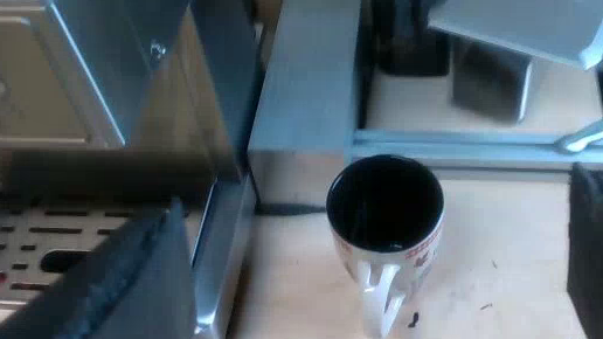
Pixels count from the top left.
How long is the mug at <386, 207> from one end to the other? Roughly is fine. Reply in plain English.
The longest visible dimension of the mug at <386, 207> is 11 centimetres.
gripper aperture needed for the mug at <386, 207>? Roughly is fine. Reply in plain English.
The mug at <386, 207> is roughly 7 centimetres across.
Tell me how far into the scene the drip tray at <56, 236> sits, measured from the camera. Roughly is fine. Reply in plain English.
The camera sees the drip tray at <56, 236> at a depth of 55 centimetres.
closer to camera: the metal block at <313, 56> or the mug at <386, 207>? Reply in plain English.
Out of the metal block at <313, 56> and the mug at <386, 207>, closest to the camera is the mug.
